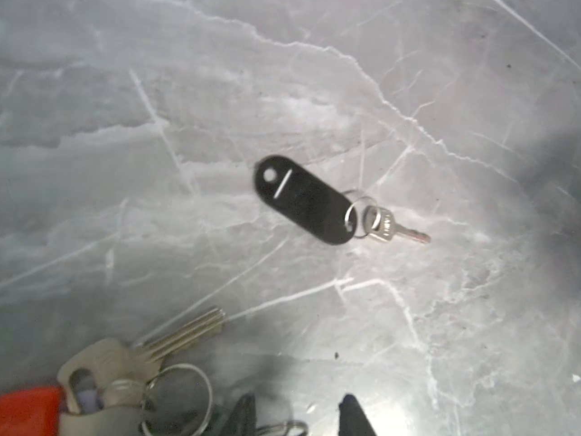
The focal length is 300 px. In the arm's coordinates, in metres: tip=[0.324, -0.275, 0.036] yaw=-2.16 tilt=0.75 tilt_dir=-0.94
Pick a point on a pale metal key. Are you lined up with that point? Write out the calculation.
Pale metal key: at (164, 342)
Spot straight below the gripper: (277, 396)
Error right in the image ≈ -0.041 m
Error up in the image ≈ 0.020 m
Image right, in the arm's axes = (cos(yaw), sin(yaw)) = (cos(-2.16), sin(-2.16)) = (-0.556, -0.831)
Image up, in the arm's axes = (-sin(yaw), cos(yaw)) = (0.831, -0.556)
Move = error right · image right + error up · image up = -0.041 · (-0.556, -0.831) + 0.020 · (0.831, -0.556) = (0.039, 0.023) m
New position = tip + move = (0.324, -0.275) + (0.039, 0.023) = (0.363, -0.252) m
Length of the move = √(0.039² + 0.023²) = 0.045 m
Lined up (within 0.02 m)? 0.045 ≥ 0.02, so no
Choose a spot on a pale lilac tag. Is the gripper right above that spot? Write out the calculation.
Pale lilac tag: at (89, 398)
Spot straight below the gripper: (277, 396)
Error right in the image ≈ -0.062 m
Error up in the image ≈ 0.004 m
Image right, in the arm's axes = (cos(yaw), sin(yaw)) = (cos(-2.16), sin(-2.16)) = (-0.556, -0.831)
Image up, in the arm's axes = (-sin(yaw), cos(yaw)) = (0.831, -0.556)
Move = error right · image right + error up · image up = -0.062 · (-0.556, -0.831) + 0.004 · (0.831, -0.556) = (0.038, 0.049) m
New position = tip + move = (0.324, -0.275) + (0.038, 0.049) = (0.362, -0.226) m
Length of the move = √(0.038² + 0.049²) = 0.062 m
Lined up (within 0.02 m)? 0.062 ≥ 0.02, so no
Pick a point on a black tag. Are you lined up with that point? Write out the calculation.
Black tag: at (302, 201)
Spot straight below the gripper: (277, 396)
Error right in the image ≈ 0.009 m
Error up in the image ≈ 0.072 m
Image right, in the arm's axes = (cos(yaw), sin(yaw)) = (cos(-2.16), sin(-2.16)) = (-0.556, -0.831)
Image up, in the arm's axes = (-sin(yaw), cos(yaw)) = (0.831, -0.556)
Move = error right · image right + error up · image up = 0.009 · (-0.556, -0.831) + 0.072 · (0.831, -0.556) = (0.055, -0.048) m
New position = tip + move = (0.324, -0.275) + (0.055, -0.048) = (0.379, -0.323) m
Length of the move = √(0.055² + (-0.048)²) = 0.073 m
Lined up (within 0.02 m)? 0.073 ≥ 0.02, so no
